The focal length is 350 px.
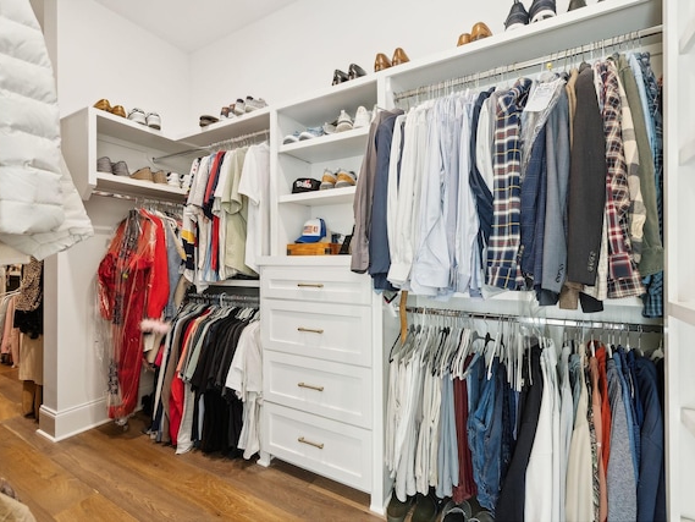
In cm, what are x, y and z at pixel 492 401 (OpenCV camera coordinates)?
(53, 51, 127)

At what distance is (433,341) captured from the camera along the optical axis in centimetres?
154

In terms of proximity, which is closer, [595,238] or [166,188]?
[595,238]

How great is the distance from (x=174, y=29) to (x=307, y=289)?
7.75ft

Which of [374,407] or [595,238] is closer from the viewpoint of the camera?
[595,238]

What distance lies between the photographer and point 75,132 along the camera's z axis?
1996mm

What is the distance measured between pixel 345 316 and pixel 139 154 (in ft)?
6.67

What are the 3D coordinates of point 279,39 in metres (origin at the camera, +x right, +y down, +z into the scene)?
(-0.47, -1.52, 2.41)

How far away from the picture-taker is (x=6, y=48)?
2.11 ft

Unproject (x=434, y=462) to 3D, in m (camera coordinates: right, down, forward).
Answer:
(0.34, 0.79, 1.37)

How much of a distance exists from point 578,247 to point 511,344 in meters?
0.59

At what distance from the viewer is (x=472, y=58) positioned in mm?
1438

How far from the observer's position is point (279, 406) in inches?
68.4

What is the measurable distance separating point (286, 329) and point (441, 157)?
1.07 meters

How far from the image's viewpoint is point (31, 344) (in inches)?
89.0

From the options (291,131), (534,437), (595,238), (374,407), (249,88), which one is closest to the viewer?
(595,238)

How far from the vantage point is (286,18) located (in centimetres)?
237

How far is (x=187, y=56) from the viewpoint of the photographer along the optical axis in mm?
2897

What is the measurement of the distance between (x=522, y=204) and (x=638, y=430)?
76 centimetres

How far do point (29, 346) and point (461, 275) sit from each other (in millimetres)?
2729

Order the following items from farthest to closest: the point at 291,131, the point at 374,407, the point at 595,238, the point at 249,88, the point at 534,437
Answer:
the point at 249,88, the point at 291,131, the point at 374,407, the point at 534,437, the point at 595,238

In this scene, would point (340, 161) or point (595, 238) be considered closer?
point (595, 238)

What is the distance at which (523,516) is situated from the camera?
1.14 metres
